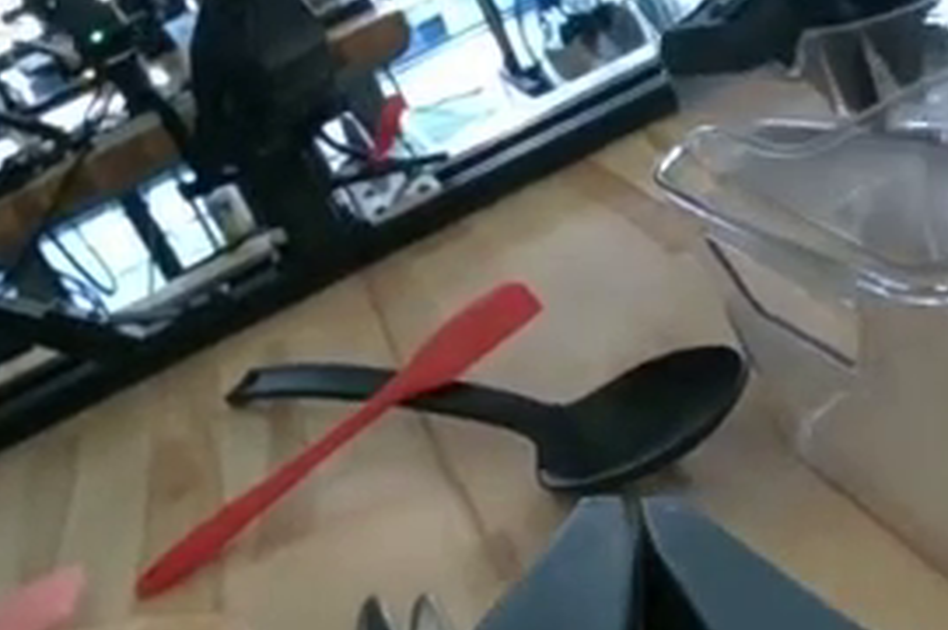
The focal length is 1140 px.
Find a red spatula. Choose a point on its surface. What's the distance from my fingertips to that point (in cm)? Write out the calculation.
Where the fingertips would meet: pixel (657, 556), depth ~ 10.9 cm
Red spatula: pixel (491, 320), depth ~ 47.8 cm
Forward = object depth - fingertip depth = 47.8 - 10.9 = 36.9 cm
Right of the fingertips ~ -3.4 cm
Down from the fingertips ~ -3.6 cm
Straight-line distance = sqrt(forward**2 + right**2 + down**2) = sqrt(36.9**2 + (-3.4)**2 + (-3.6)**2) = 37.2 cm
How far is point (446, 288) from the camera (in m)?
0.638
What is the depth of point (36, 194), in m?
1.603
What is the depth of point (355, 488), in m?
0.483
